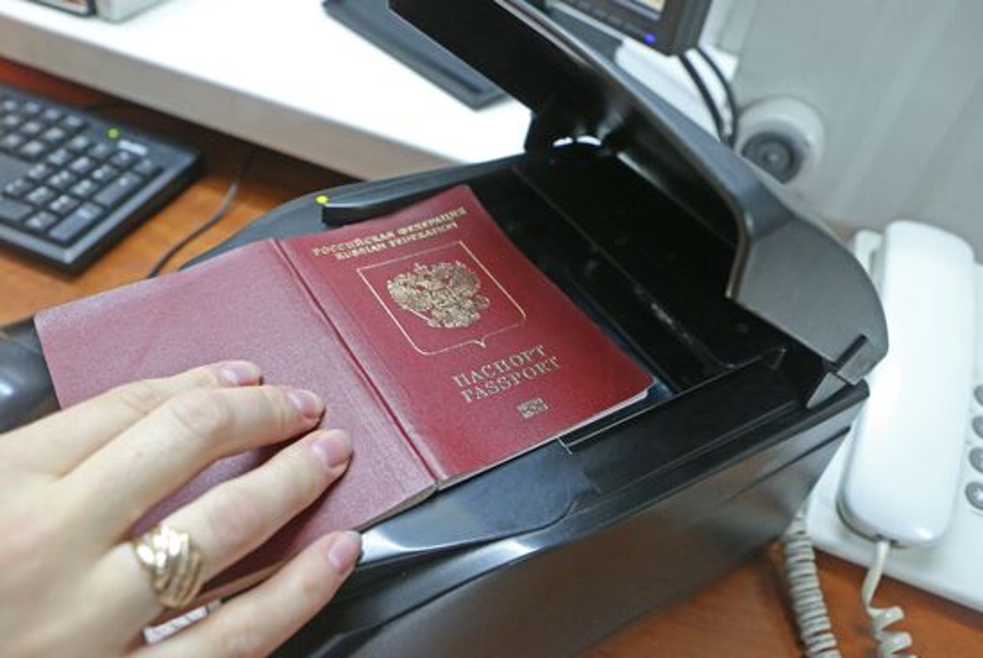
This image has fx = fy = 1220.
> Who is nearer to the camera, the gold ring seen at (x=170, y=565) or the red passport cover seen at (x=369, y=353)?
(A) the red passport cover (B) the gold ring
B
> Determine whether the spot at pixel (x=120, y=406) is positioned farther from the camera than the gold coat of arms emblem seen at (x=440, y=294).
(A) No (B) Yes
A
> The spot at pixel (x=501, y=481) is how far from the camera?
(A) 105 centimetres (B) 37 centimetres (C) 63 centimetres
B
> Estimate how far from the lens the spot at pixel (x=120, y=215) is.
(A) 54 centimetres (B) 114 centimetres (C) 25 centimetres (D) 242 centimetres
A
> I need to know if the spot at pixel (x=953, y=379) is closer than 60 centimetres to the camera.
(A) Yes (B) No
A
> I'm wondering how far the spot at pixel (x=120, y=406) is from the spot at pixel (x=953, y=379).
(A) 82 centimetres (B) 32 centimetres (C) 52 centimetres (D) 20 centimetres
B
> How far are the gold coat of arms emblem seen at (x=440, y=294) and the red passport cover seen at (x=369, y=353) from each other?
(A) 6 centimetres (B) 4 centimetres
B
